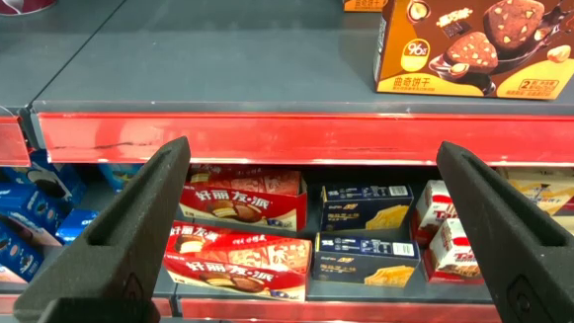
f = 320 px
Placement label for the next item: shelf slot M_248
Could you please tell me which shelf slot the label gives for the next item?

The label gives shelf slot M_248.

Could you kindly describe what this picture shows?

A gripper's two dark fingers reach toward store shelves holding packaged snack boxes in several colours.

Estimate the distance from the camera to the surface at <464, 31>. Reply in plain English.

Its depth is about 21 cm.

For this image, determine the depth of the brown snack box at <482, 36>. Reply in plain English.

The depth is 22 cm.

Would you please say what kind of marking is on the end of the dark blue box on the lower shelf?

A barcode.

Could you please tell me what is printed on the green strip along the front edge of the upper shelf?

The strip is actually red.

